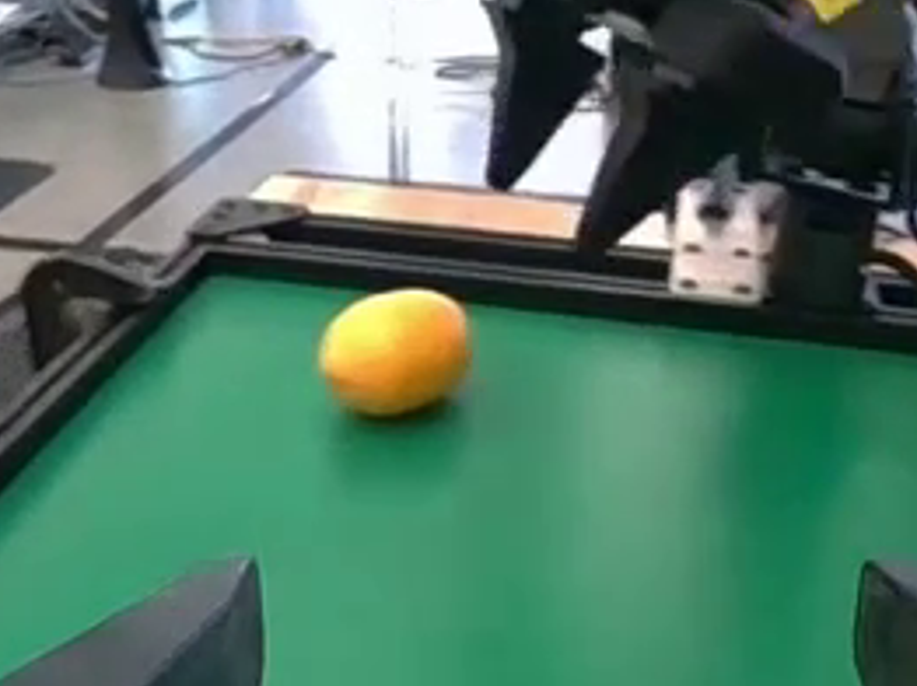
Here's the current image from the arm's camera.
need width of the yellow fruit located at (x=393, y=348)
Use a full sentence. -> The physical width of the yellow fruit located at (x=393, y=348) comes out to 0.074 m.
